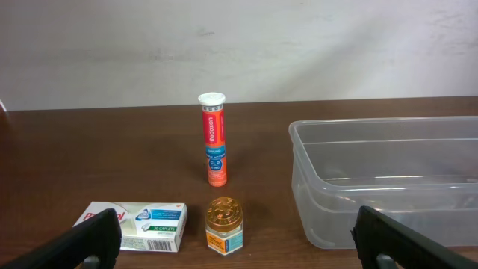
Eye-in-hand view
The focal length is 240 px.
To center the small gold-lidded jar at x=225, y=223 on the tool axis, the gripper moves 1.4 centimeters left and 11.3 centimeters down.
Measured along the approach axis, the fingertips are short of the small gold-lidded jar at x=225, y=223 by 10.6 centimeters.
